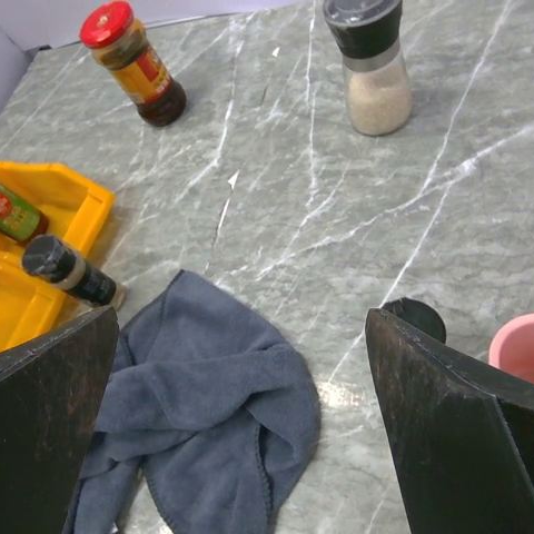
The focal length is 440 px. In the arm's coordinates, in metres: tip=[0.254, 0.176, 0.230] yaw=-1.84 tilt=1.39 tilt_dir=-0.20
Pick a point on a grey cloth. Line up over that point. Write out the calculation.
Grey cloth: at (209, 406)
Going straight down, the gripper lands at: (361, 420)
Offset right in the picture ≈ -0.111 m
Offset up in the picture ≈ 0.012 m
Picture right, in the arm's axes = (cos(yaw), sin(yaw)) = (cos(-1.84), sin(-1.84)) = (-0.266, -0.964)
Picture up, in the arm's axes = (-sin(yaw), cos(yaw)) = (0.964, -0.266)
Move = offset right · picture right + offset up · picture up = -0.111 · (-0.266, -0.964) + 0.012 · (0.964, -0.266) = (0.041, 0.104) m
New position = tip + move = (0.254, 0.176) + (0.041, 0.104) = (0.295, 0.280) m
Distance to move = √(0.041² + 0.104²) = 0.112 m
Lined up before moving (within 0.02 m)? 0.112 ≥ 0.02, so no
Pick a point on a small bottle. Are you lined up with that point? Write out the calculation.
Small bottle: at (116, 38)
Going straight down, the gripper lands at: (361, 420)
Offset right in the picture ≈ -0.189 m
Offset up in the picture ≈ 0.373 m
Picture right, in the arm's axes = (cos(yaw), sin(yaw)) = (cos(-1.84), sin(-1.84)) = (-0.266, -0.964)
Picture up, in the arm's axes = (-sin(yaw), cos(yaw)) = (0.964, -0.266)
Move = offset right · picture right + offset up · picture up = -0.189 · (-0.266, -0.964) + 0.373 · (0.964, -0.266) = (0.410, 0.083) m
New position = tip + move = (0.254, 0.176) + (0.410, 0.083) = (0.664, 0.259) m
Distance to move = √(0.410² + 0.083²) = 0.418 m
Lined up (within 0.02 m)? 0.418 ≥ 0.02, so no
